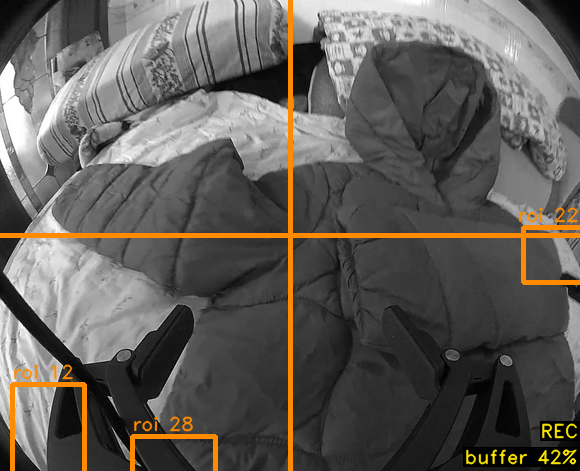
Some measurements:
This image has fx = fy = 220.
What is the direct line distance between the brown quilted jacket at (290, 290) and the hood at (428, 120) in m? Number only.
0.322

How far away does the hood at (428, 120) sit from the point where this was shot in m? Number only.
0.254

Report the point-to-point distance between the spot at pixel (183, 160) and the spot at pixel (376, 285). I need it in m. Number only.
0.231

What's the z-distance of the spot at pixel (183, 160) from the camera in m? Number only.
0.222

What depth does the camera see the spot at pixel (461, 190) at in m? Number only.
0.257

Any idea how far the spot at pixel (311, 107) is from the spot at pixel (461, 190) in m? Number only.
0.342

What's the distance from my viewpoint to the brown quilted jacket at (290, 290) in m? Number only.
0.156

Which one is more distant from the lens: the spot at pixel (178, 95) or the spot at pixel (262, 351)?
spot at pixel (178, 95)

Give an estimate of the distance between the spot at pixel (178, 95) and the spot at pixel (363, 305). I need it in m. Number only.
0.531

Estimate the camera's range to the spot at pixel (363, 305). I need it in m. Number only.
0.135

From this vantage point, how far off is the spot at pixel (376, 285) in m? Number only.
0.135

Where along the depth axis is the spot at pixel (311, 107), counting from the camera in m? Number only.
0.420

